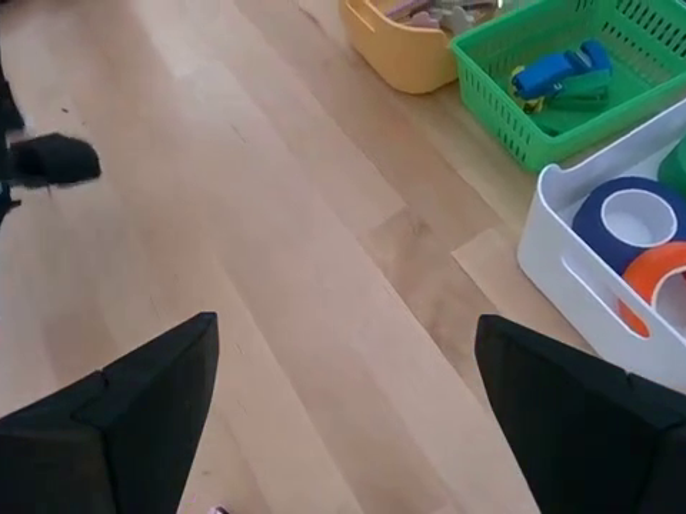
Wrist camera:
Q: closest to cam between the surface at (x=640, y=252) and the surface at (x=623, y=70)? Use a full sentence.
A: Between the surface at (x=640, y=252) and the surface at (x=623, y=70), the one more in the foreground is the surface at (x=640, y=252).
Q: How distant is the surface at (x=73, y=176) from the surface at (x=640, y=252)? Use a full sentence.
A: The distance separating the surface at (x=640, y=252) and the surface at (x=73, y=176) is roughly 365 mm.
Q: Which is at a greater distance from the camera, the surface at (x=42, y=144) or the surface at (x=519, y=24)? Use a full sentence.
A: Between the surface at (x=42, y=144) and the surface at (x=519, y=24), the one lying at greater depth is the surface at (x=519, y=24).
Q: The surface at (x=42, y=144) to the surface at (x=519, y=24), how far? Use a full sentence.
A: The distance separating the surface at (x=42, y=144) and the surface at (x=519, y=24) is roughly 349 mm.
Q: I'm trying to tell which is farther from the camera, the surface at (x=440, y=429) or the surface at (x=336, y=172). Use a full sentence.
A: Of the two, the surface at (x=440, y=429) and the surface at (x=336, y=172), the farther is the surface at (x=336, y=172).
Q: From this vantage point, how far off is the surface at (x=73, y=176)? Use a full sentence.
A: Looking through the camera, the surface at (x=73, y=176) is about 298 mm away.
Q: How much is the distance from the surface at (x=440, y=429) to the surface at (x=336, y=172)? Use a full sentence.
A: distance from the surface at (x=440, y=429) to the surface at (x=336, y=172) is roughly 202 mm
